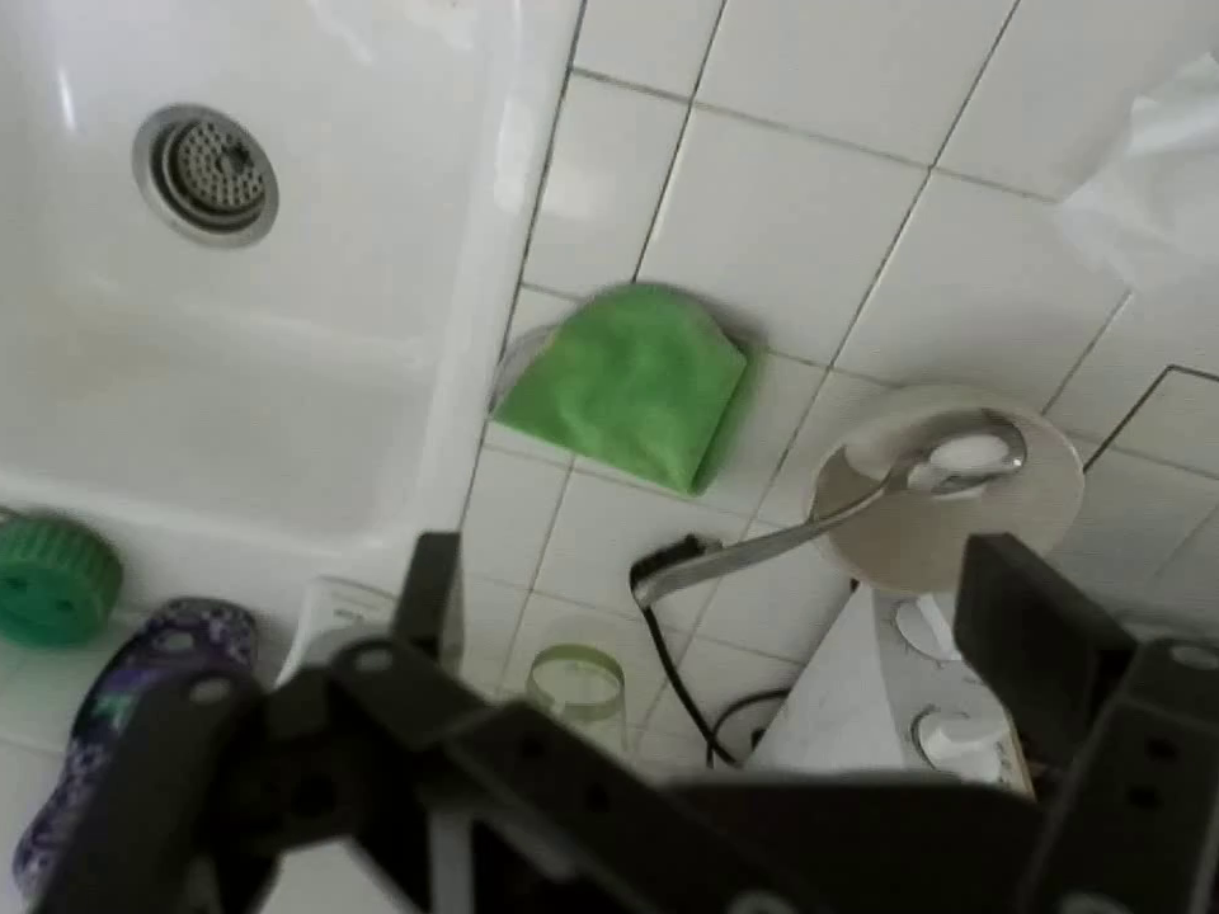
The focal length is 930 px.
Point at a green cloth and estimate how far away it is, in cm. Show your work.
Pixel: (632, 389)
Edge pixels: (548, 341), (742, 416)
Apparent size = sqrt((742 - 548)^2 + (416 - 341)^2) = 208 px
True size: about 10.9 cm
Depth = focal length * true size / apparent size = 930 * 10.9 / 208 = 48.7 cm
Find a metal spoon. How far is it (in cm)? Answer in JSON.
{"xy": [966, 458], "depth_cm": 46.4}
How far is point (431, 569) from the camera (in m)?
0.14
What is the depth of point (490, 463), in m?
0.55
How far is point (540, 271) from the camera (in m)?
0.47
